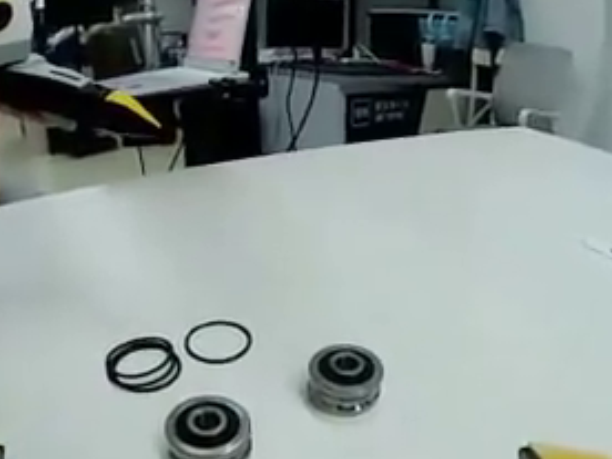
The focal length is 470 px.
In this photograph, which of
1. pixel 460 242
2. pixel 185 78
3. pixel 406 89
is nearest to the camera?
pixel 460 242

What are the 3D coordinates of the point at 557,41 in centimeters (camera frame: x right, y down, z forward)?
(134.2, -96.7, 206.1)

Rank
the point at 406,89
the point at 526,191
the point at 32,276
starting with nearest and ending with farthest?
the point at 32,276
the point at 526,191
the point at 406,89

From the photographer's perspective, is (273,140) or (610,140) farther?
(273,140)

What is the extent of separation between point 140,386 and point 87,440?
0.05 metres

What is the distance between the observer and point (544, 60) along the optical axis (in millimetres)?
2060

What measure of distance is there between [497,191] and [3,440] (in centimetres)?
60.5

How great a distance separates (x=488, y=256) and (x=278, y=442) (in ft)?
0.94

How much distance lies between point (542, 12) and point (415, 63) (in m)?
0.96

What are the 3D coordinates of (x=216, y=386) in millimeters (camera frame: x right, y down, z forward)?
(-50, 90, 254)

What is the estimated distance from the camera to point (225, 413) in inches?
8.34

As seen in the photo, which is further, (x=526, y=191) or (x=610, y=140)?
(x=610, y=140)

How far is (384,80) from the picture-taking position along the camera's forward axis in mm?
2174

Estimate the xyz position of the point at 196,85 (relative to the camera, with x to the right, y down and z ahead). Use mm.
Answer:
(-175, -236, 725)

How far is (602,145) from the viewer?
1094 mm

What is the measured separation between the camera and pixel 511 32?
2.18 metres

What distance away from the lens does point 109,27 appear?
11.529 feet

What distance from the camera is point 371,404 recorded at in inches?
9.58

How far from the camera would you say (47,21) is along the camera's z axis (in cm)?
330.2

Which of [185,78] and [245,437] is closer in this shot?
[245,437]

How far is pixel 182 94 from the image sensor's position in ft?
2.38

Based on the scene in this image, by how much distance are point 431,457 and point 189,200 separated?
0.41 m

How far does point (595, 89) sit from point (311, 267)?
89.10 inches
